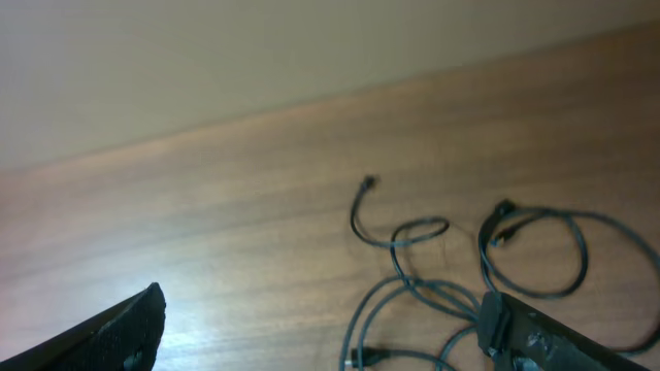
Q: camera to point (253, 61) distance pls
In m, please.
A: 0.543 m
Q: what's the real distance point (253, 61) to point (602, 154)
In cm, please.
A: 52.7 cm
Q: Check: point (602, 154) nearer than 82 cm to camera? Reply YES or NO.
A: YES
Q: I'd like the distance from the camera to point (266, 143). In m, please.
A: 0.582 m
